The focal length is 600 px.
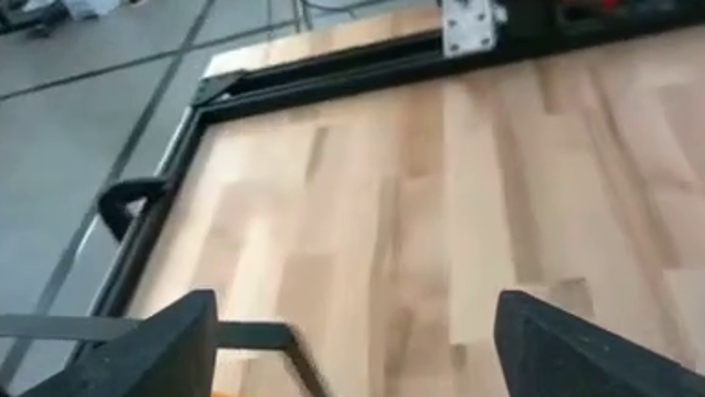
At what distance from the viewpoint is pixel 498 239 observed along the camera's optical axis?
0.444m

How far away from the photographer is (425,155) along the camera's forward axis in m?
0.540

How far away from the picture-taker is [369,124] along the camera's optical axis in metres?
0.598

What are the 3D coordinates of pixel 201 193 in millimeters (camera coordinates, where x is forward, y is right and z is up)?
(591, -153, 5)

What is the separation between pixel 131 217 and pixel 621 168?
445 mm

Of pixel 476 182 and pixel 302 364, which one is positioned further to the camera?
pixel 476 182

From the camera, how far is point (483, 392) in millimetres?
359

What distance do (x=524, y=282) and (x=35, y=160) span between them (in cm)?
273.9

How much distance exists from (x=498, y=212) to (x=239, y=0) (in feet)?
10.607

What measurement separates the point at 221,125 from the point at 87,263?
1532mm

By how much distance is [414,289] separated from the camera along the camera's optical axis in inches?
16.94

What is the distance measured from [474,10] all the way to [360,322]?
39.7cm

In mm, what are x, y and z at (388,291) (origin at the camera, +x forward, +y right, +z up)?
(435, 25, -67)

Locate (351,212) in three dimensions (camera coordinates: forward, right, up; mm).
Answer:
(509, -2, -12)

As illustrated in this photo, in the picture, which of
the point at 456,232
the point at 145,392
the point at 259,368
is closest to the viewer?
the point at 145,392

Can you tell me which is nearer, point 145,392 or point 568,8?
point 145,392

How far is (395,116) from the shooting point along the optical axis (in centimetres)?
59.7

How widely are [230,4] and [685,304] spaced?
11.003 feet

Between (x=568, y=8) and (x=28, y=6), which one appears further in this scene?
(x=28, y=6)

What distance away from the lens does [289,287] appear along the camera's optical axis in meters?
0.464

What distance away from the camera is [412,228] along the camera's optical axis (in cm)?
47.5

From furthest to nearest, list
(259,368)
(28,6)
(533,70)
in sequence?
(28,6)
(533,70)
(259,368)

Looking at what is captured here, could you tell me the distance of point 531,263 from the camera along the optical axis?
0.421 metres
